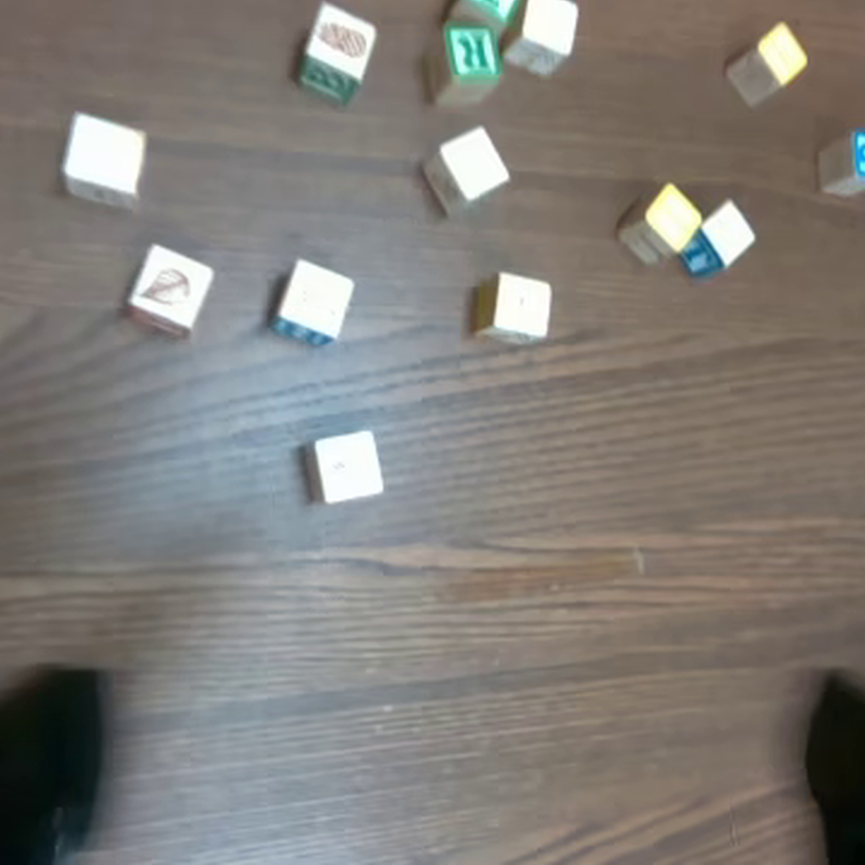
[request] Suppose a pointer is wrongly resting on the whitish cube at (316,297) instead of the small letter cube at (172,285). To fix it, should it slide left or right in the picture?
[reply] left
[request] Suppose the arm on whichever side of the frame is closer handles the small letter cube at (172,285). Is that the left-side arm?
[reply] yes
